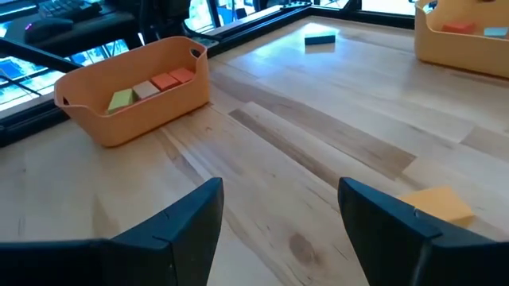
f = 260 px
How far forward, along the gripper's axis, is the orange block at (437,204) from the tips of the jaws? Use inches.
2.5 inches
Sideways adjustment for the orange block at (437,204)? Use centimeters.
11.7 centimeters right
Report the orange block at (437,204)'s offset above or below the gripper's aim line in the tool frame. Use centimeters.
5.1 centimeters down
